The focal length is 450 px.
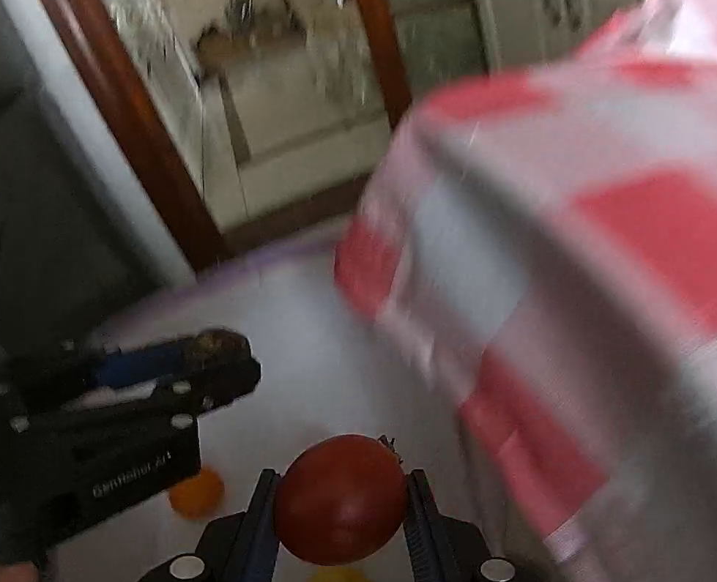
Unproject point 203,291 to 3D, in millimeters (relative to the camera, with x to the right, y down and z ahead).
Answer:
(-122, -3, 344)

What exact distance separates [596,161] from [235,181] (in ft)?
6.448

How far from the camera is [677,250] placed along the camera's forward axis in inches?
3.67

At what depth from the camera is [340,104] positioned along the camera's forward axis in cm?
234.2

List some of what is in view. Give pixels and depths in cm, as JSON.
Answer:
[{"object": "red tomato", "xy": [341, 499], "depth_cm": 9.4}]

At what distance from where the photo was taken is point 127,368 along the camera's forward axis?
0.187 m

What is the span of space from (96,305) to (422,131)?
1.478 metres

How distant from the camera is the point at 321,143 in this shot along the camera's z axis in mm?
1977

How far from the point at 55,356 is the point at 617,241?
0.723ft

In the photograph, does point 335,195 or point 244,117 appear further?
point 244,117

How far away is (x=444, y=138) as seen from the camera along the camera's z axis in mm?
159

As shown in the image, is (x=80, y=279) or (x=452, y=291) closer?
(x=452, y=291)

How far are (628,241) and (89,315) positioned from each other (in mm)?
1589

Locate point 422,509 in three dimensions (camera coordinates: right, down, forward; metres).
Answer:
(0.015, 0.048, 0.092)

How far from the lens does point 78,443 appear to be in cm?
10.6

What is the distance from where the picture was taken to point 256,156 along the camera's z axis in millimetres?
2095

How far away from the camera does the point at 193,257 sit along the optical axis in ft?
4.633

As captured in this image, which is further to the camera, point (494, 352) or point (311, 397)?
point (311, 397)
